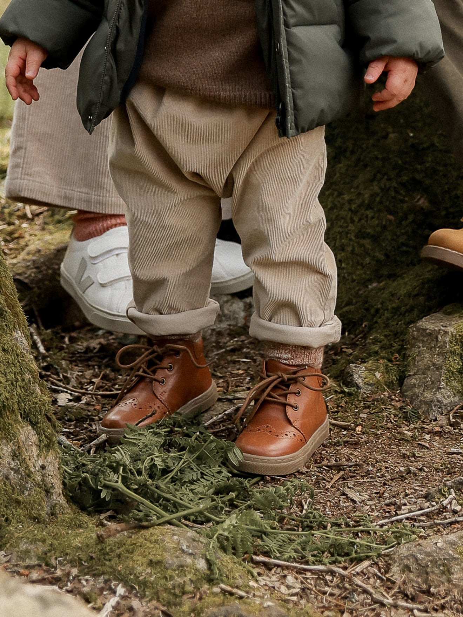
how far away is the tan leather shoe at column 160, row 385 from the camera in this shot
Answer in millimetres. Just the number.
1062
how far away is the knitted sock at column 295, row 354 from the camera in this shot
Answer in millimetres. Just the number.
1033
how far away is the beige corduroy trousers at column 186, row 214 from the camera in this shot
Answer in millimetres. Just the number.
1030
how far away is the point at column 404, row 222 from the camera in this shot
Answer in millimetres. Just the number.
1273
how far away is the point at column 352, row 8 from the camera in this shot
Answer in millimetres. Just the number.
943
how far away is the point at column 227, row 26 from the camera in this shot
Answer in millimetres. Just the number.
956
